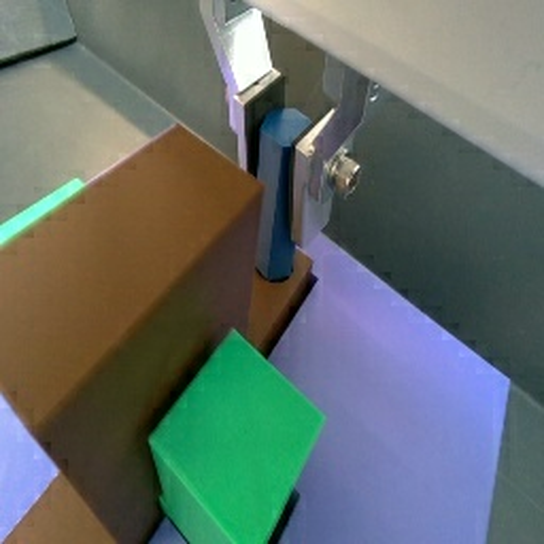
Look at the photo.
- So how far away from us is pixel (375, 417) in this picture? Roughly is fine.
- 14 cm
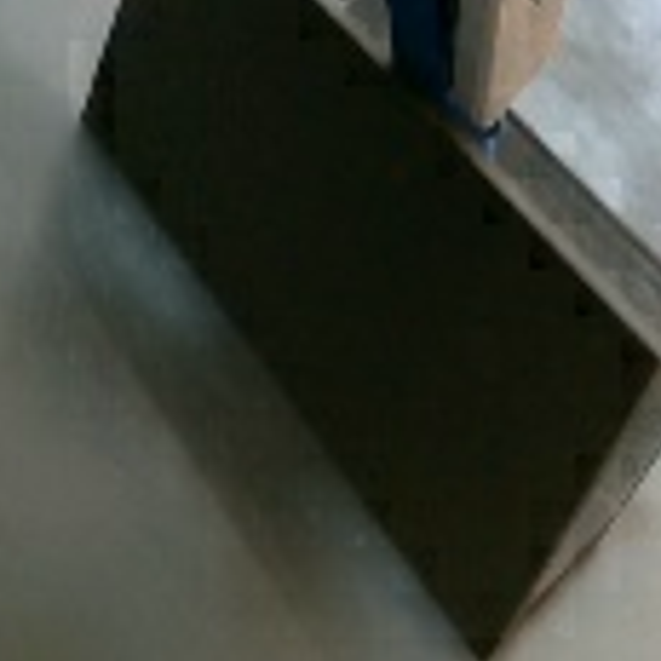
- So how far away from us is pixel (640, 181) in this picture? Roughly is fine.
- 37 cm
